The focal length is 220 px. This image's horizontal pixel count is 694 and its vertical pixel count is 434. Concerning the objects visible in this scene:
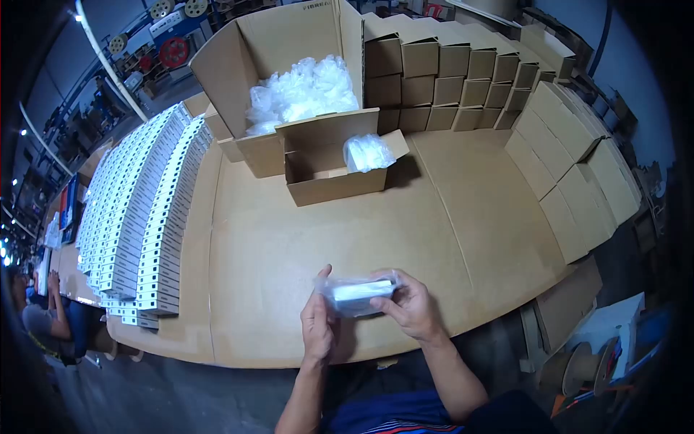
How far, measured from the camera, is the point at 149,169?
0.465 meters

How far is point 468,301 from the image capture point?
39.2 centimetres

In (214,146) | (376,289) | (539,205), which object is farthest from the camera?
(214,146)

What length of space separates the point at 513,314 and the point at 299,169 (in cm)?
141.7

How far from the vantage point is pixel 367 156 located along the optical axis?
457 millimetres

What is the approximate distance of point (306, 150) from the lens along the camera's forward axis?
19.78 inches

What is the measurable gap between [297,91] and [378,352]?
0.649 m

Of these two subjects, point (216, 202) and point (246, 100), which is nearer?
point (246, 100)

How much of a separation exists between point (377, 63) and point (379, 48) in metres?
0.042

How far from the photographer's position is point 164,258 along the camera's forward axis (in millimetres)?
424

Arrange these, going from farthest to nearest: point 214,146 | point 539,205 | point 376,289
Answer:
point 214,146
point 539,205
point 376,289

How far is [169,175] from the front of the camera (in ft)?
1.709

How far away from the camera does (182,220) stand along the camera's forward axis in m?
0.529

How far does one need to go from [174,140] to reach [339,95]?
57.0 centimetres

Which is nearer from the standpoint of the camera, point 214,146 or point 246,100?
point 246,100

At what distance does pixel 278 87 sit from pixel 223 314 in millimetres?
628

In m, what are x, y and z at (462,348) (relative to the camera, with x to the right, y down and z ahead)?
(0.778, 0.847, 1.103)

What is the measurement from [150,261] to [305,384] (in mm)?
468

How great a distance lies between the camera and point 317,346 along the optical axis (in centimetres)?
29.2

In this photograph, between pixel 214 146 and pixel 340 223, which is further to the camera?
pixel 214 146

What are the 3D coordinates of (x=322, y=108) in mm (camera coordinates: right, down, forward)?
(-47, -269, 506)

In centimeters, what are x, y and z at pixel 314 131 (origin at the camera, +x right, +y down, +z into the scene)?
(-6.0, -18.9, 46.2)

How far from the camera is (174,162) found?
53.9cm
